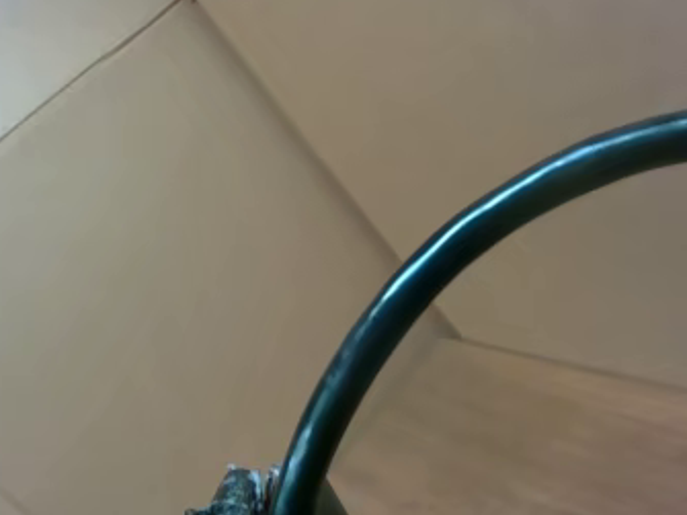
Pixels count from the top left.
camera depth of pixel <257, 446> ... 1008 millimetres
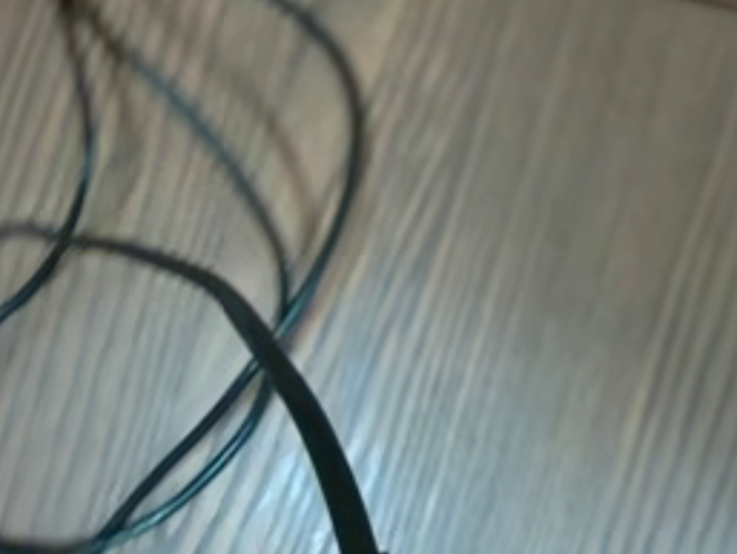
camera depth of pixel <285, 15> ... 377 millimetres
